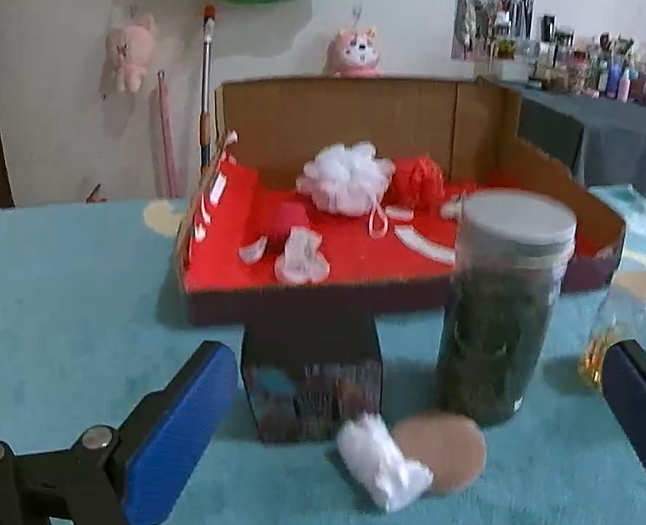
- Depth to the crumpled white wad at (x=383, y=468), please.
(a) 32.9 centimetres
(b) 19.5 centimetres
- b
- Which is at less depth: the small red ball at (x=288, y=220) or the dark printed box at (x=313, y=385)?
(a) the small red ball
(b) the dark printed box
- b
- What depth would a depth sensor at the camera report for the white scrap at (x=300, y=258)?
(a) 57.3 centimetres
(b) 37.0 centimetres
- b
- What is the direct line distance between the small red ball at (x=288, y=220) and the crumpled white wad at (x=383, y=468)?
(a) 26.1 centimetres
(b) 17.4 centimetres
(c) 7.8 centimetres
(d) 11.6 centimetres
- a
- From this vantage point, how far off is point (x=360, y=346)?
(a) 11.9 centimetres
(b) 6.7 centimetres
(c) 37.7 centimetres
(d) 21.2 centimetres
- d
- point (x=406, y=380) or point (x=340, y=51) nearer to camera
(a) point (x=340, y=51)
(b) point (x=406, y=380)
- b
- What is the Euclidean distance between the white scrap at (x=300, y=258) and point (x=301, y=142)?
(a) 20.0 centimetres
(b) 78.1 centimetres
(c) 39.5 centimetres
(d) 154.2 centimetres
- a
